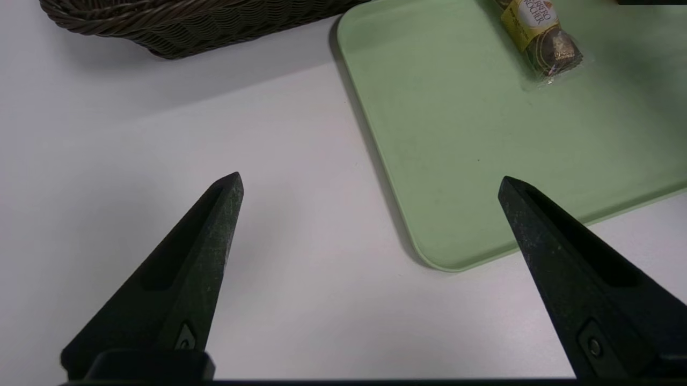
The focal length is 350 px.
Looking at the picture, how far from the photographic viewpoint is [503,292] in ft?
0.97

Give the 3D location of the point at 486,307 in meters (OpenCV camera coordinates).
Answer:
(0.123, 0.096, 0.294)

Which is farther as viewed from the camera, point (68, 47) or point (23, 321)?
point (68, 47)

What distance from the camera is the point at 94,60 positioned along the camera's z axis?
0.33 m

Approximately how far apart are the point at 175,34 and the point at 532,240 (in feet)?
1.00

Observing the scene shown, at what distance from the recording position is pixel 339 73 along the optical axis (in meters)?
0.34

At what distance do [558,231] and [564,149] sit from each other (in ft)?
0.92

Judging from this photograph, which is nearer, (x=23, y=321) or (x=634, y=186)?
(x=23, y=321)

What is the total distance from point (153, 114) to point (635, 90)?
46.6 cm

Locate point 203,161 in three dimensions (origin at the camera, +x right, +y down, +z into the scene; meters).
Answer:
(-0.127, -0.031, 0.314)

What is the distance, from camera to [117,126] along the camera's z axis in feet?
1.05

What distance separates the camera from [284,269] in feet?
0.97

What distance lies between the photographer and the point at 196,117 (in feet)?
1.06

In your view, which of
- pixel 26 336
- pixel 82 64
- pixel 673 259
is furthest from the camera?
pixel 82 64

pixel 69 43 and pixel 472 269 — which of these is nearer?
pixel 472 269

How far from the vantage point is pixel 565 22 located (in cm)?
35.1

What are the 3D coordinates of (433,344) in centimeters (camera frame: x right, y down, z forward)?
(7.5, 12.5, 28.7)

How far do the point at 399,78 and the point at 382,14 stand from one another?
7.2cm

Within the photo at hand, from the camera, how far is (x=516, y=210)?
0.11 metres

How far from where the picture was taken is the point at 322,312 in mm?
290

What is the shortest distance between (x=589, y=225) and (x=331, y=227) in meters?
0.23

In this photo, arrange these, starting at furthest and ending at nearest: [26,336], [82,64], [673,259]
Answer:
[82,64]
[673,259]
[26,336]

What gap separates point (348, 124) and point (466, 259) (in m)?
0.16
